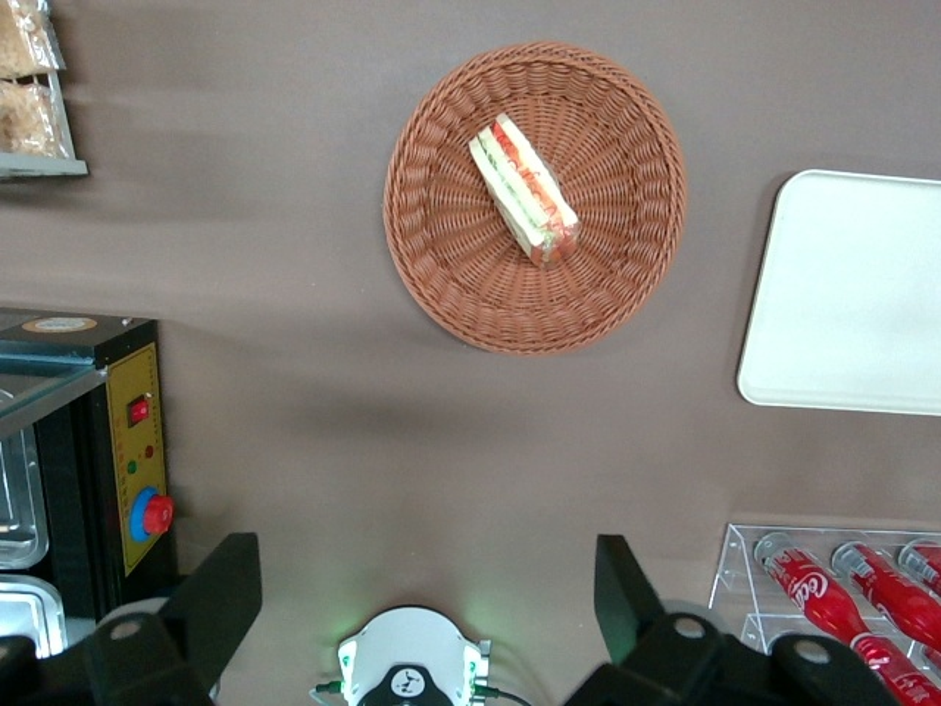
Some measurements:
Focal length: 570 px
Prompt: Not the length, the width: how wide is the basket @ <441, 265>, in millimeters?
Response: 292 mm

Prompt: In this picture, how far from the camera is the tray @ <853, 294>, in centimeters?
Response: 64.6 cm

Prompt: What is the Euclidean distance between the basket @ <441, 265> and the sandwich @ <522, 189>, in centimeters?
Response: 13.6 cm

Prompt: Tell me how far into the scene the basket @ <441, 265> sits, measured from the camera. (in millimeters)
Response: 604 mm

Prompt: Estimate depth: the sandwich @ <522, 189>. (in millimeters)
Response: 505 mm

